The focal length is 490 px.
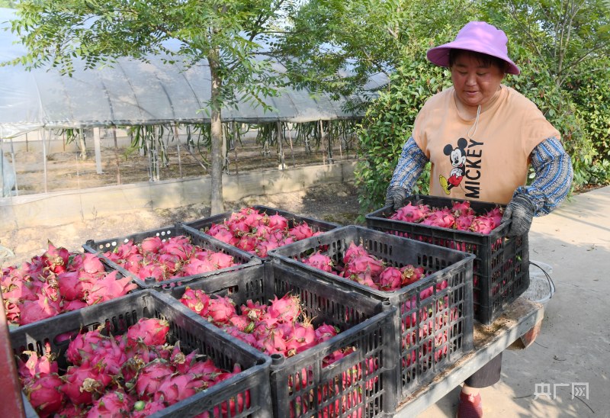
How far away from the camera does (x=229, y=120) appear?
11.8m

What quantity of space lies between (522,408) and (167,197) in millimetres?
9147

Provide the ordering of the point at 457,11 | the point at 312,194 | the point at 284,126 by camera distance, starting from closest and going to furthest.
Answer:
the point at 457,11, the point at 312,194, the point at 284,126

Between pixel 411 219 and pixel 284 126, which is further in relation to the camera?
pixel 284 126

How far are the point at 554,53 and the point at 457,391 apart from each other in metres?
7.88

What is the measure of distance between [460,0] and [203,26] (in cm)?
583

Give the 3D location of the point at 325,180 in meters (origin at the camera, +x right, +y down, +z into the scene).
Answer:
(0.57, -0.80, 13.61)

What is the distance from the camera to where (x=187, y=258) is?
2.41 meters

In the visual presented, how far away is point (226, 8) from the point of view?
286 inches

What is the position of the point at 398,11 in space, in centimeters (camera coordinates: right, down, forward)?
(155, -326, 804)

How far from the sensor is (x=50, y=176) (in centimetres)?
1318

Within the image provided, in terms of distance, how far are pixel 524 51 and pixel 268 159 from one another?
1007 cm

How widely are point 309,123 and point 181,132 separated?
8.73 meters

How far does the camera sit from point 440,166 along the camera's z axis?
9.28 feet

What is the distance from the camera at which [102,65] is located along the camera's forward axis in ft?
22.8

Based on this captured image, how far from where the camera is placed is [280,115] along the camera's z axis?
13.0 meters

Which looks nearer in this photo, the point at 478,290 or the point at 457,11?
the point at 478,290

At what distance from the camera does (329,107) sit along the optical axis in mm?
14180

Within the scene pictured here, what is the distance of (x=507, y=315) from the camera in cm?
222

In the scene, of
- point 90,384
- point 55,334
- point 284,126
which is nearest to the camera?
point 90,384

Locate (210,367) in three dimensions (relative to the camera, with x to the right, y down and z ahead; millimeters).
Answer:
(-268, 450, 1381)

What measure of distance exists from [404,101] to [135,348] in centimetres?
564

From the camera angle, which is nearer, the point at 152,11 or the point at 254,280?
the point at 254,280
